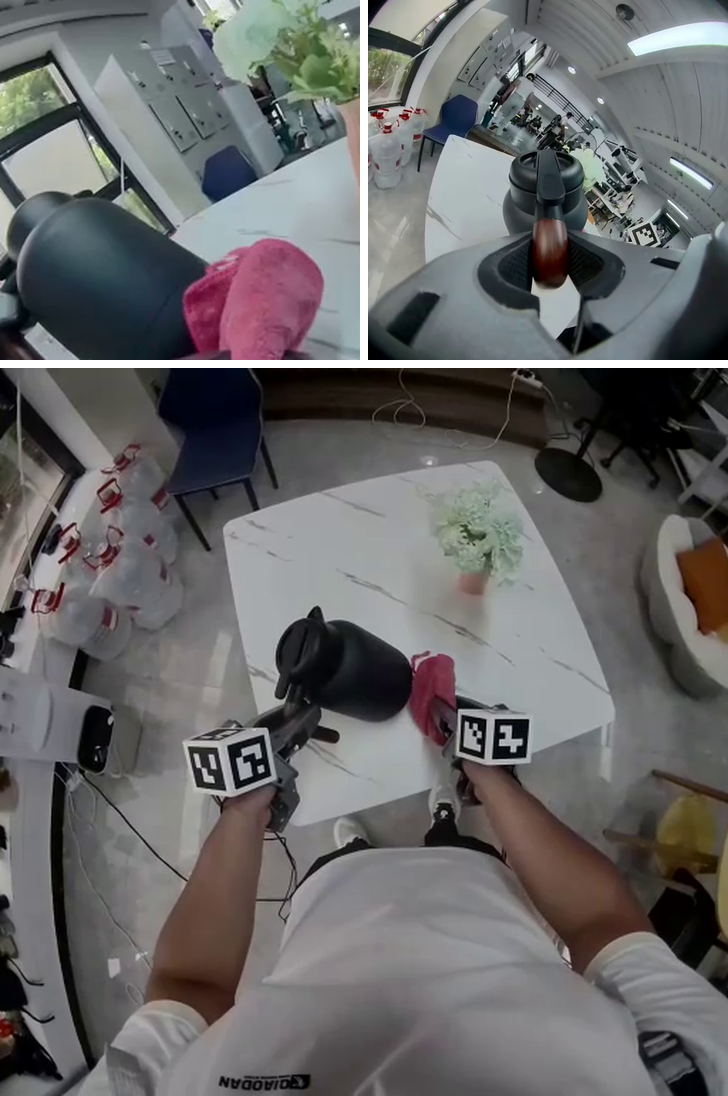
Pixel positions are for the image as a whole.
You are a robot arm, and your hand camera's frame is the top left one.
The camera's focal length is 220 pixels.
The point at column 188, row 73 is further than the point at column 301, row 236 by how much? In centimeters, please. 179.4 cm
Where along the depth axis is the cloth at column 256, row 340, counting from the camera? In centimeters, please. 7.5 cm
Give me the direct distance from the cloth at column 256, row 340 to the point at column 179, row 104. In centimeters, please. 192.0 cm
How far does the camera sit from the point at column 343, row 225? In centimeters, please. 21.5 cm
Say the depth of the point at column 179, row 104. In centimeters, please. 186.8 cm
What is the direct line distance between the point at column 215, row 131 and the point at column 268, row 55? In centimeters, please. 187.9 cm
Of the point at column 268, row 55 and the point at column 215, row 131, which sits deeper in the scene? the point at column 215, row 131
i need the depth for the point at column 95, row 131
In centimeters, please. 217.5 cm
